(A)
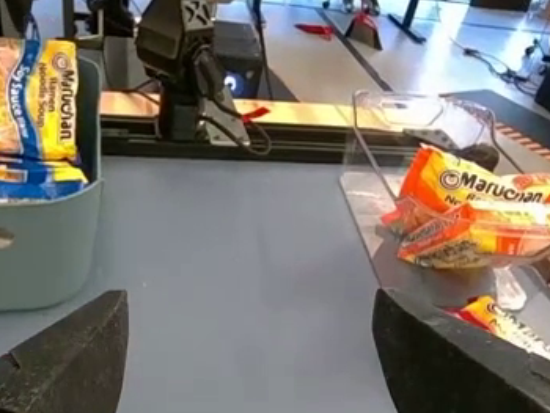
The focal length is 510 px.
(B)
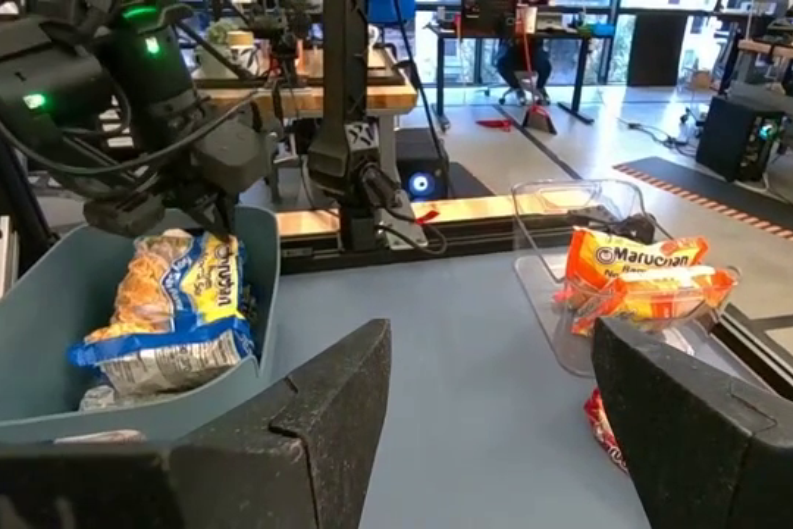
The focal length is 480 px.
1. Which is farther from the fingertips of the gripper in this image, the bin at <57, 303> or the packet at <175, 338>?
the bin
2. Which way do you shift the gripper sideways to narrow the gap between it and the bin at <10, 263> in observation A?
left
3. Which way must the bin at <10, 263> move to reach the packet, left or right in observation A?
right
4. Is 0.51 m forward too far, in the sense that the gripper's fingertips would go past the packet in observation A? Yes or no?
yes
